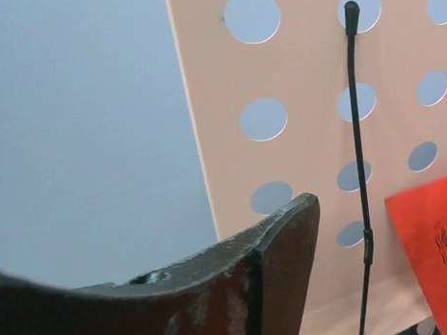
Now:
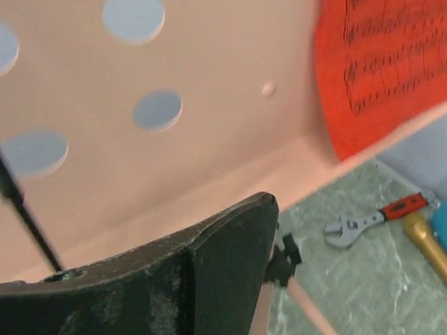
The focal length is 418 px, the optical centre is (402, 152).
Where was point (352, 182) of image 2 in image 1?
out of view
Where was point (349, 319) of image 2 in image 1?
out of view
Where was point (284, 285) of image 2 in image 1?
out of view
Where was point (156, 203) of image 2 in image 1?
[393, 276]
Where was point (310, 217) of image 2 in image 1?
out of view
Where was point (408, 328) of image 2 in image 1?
out of view
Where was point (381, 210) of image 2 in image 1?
out of view
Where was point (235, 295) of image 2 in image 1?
on the gripper
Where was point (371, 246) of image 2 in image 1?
out of view
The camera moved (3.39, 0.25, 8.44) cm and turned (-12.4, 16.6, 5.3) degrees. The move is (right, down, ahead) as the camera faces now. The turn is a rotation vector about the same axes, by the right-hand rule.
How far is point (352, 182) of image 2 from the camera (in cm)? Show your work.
Same point in image 1: out of view, so can't triangulate
Depth by eye ≈ 85.7 cm
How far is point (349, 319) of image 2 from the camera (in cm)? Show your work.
Same point in image 1: out of view, so can't triangulate
Depth by eye ≈ 64.5 cm
